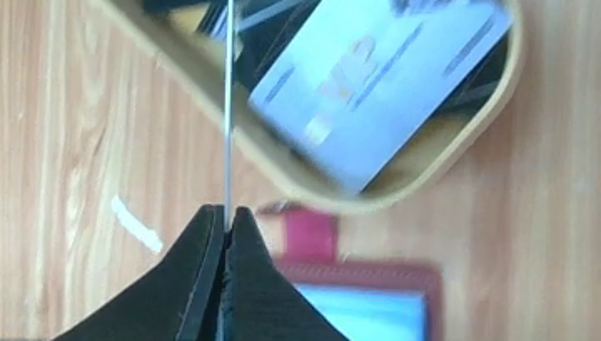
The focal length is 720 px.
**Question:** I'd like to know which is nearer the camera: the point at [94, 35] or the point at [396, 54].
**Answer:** The point at [396, 54].

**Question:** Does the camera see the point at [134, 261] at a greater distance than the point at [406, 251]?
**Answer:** Yes.

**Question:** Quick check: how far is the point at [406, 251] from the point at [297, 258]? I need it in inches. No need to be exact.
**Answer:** 2 inches.

